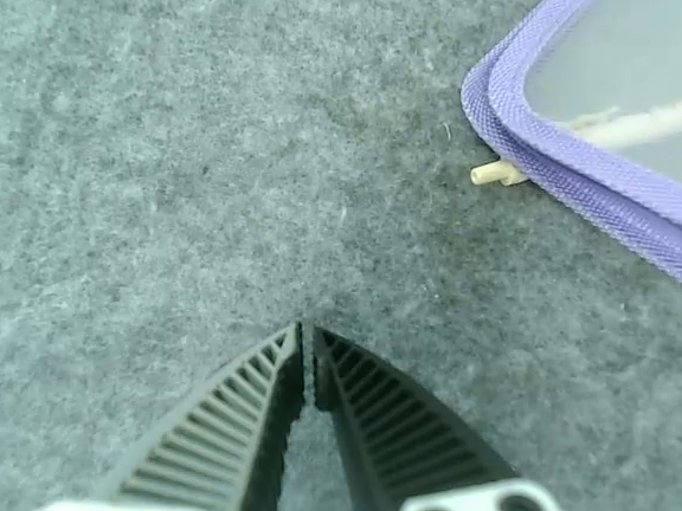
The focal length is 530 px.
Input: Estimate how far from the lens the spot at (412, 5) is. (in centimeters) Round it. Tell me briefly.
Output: The spot at (412, 5) sits 18 centimeters from the camera.
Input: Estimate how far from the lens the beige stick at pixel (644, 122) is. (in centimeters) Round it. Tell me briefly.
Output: The beige stick at pixel (644, 122) sits 18 centimeters from the camera.
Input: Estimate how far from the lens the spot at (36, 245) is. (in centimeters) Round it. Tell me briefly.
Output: The spot at (36, 245) sits 14 centimeters from the camera.
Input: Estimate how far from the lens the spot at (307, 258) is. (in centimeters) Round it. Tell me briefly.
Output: The spot at (307, 258) sits 15 centimeters from the camera.
